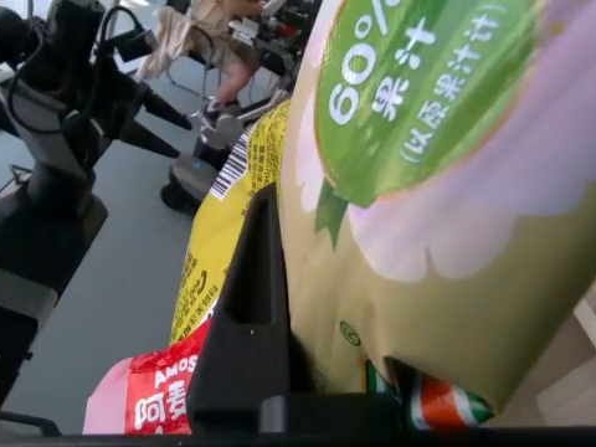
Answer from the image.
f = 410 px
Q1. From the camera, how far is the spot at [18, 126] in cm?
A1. About 58.3 cm

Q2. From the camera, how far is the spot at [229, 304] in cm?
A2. About 7.8 cm

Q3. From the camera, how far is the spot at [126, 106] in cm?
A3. About 61.0 cm

